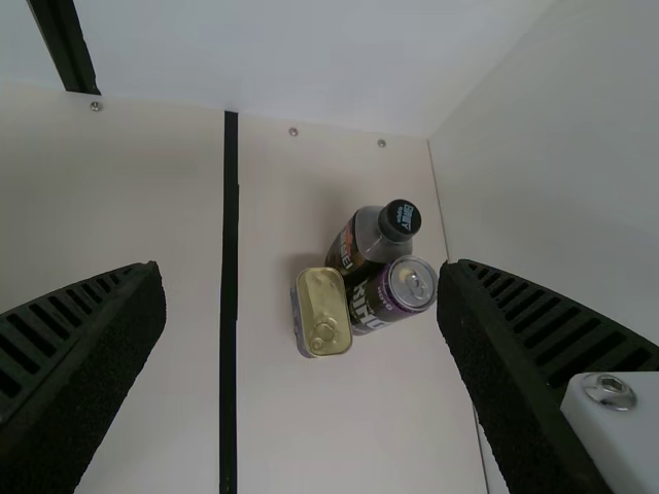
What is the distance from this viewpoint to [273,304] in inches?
19.24

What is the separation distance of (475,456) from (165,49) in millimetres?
612

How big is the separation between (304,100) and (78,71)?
276mm

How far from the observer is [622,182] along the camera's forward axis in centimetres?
35.4

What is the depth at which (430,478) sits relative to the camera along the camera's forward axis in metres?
0.473

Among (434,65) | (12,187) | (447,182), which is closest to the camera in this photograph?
(12,187)

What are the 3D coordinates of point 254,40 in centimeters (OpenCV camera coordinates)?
(-8.6, -23.4, 45.7)

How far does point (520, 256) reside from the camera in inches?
18.35

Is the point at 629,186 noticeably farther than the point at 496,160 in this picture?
No

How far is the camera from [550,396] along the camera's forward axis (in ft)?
0.218

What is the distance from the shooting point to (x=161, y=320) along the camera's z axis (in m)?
0.112

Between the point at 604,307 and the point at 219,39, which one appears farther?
the point at 219,39

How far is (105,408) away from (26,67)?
548 mm

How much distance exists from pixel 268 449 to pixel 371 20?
1.576 feet

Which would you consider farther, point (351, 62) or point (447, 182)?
point (447, 182)

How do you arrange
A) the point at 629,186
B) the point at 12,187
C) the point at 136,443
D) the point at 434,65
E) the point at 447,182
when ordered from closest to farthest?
the point at 629,186
the point at 136,443
the point at 12,187
the point at 434,65
the point at 447,182

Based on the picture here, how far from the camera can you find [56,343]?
77 mm

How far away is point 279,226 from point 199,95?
20.4 cm

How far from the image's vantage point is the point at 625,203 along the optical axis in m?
0.351

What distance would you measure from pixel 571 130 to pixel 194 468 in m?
0.512

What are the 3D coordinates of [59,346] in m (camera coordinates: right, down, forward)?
(-0.052, 0.019, 0.076)

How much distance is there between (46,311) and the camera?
0.083 metres

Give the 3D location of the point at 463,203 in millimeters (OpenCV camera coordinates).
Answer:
(188, -61, 568)
